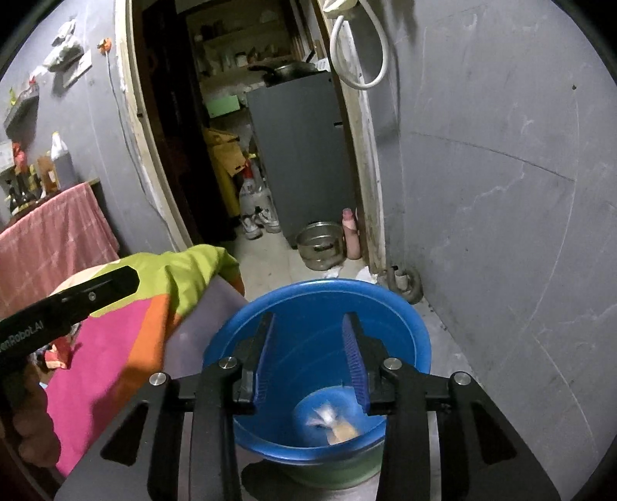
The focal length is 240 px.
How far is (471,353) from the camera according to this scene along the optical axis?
522 mm

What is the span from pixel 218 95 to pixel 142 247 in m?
1.45

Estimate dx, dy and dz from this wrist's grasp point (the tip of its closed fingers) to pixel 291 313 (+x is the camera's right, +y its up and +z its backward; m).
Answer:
(-0.024, -0.055, -0.243)

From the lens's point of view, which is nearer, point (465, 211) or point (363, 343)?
point (363, 343)

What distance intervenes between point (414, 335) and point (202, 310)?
0.845ft

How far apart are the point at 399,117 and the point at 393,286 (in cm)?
60.8

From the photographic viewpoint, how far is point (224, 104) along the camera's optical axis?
4.775ft

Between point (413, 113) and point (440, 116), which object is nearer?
point (440, 116)

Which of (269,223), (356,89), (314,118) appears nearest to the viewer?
(356,89)

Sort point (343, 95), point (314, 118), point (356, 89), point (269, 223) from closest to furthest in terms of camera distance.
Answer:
1. point (356, 89)
2. point (343, 95)
3. point (314, 118)
4. point (269, 223)

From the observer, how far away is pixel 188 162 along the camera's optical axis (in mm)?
1231

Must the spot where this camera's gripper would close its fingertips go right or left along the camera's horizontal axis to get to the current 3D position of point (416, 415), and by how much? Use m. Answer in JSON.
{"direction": "right", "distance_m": 0.029}

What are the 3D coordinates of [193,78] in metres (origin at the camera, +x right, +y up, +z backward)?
(-0.823, 1.307, -1.225)

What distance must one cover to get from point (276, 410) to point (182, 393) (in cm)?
38.4

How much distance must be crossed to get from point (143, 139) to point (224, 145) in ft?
3.15

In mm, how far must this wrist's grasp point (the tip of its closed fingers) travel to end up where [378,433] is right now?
129

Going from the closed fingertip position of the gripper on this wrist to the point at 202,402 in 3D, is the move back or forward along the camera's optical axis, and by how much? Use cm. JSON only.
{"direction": "back", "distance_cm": 7.2}

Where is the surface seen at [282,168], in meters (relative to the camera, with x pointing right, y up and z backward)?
(-0.109, 0.407, -1.043)

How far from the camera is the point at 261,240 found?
1480 millimetres

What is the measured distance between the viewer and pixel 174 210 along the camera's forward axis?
746 mm

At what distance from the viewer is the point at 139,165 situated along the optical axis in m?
0.61

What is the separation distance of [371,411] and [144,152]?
34.32 inches

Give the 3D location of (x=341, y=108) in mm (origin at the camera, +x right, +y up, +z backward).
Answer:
(125, 528, -722)

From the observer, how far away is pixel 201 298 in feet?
0.91

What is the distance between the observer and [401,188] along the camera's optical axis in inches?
30.25

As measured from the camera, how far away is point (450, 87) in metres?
0.34

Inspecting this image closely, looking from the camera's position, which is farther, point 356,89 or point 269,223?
point 269,223
